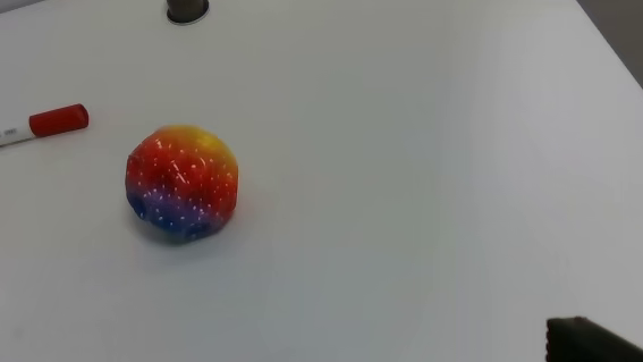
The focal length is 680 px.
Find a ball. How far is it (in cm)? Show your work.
Location: (183, 182)
Opposite edges: (181, 125), (181, 240)
Size in the image = 240 - 125 = 115 px
True size: about 6.8 cm
Depth = focal length * true size / size in the image = 680 * 6.8 / 115 = 40.2 cm
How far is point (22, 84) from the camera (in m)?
0.55
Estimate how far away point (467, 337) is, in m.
0.37
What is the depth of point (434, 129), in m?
0.46
